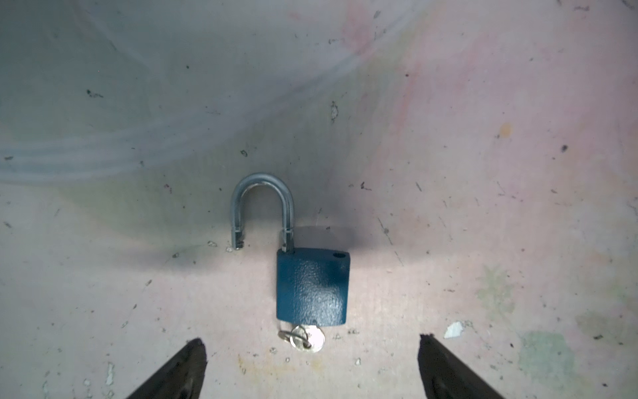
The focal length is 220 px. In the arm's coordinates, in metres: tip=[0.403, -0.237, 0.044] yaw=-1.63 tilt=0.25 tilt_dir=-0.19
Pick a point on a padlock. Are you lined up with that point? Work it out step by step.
Padlock: at (313, 270)
Spot straight below the gripper: (306, 312)
Gap right in the picture ≈ 0.003 m
Gap up in the picture ≈ 0.022 m
Picture right, in the arm's axes = (cos(yaw), sin(yaw)) = (cos(-1.63), sin(-1.63)) = (-0.059, -0.998)
Picture up, in the arm's axes = (-sin(yaw), cos(yaw)) = (0.998, -0.059)
Move = gap right × picture right + gap up × picture up = 0.003 × (-0.059, -0.998) + 0.022 × (0.998, -0.059) = (0.022, -0.004) m
New position = tip + move = (0.403, -0.237) + (0.022, -0.004) = (0.425, -0.241) m
Length of the move = √(0.022² + (-0.004)²) = 0.022 m
Lined up (within 0.02 m)? 0.022 ≥ 0.02, so no
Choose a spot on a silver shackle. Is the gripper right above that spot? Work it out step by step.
Silver shackle: at (258, 179)
Spot straight below the gripper: (306, 312)
Gap right in the picture ≈ -0.025 m
Gap up in the picture ≈ 0.064 m
Picture right, in the arm's axes = (cos(yaw), sin(yaw)) = (cos(-1.63), sin(-1.63)) = (-0.059, -0.998)
Picture up, in the arm's axes = (-sin(yaw), cos(yaw)) = (0.998, -0.059)
Move = gap right × picture right + gap up × picture up = -0.025 × (-0.059, -0.998) + 0.064 × (0.998, -0.059) = (0.065, 0.021) m
New position = tip + move = (0.403, -0.237) + (0.065, 0.021) = (0.468, -0.216) m
Length of the move = √(0.065² + 0.021²) = 0.068 m
Lined up (within 0.02 m)? 0.068 ≥ 0.02, so no
